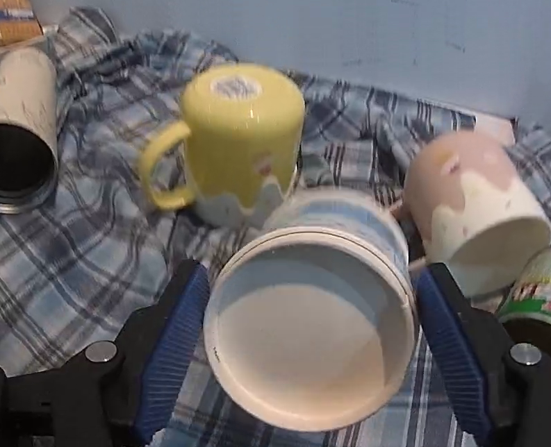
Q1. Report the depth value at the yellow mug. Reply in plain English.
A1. Looking through the camera, the yellow mug is about 25 centimetres away.

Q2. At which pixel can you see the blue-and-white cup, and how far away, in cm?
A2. (317,307), 11 centimetres

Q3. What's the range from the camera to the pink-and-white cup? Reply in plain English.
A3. The range from the camera to the pink-and-white cup is 23 centimetres.

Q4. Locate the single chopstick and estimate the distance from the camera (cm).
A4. The camera can't see the single chopstick from here.

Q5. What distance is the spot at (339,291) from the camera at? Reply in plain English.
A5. The spot at (339,291) has a depth from the camera of 11 centimetres.

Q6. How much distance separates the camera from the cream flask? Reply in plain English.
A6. In this image, the depth of the cream flask is roughly 29 centimetres.

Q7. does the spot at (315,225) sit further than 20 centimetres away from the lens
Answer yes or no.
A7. No

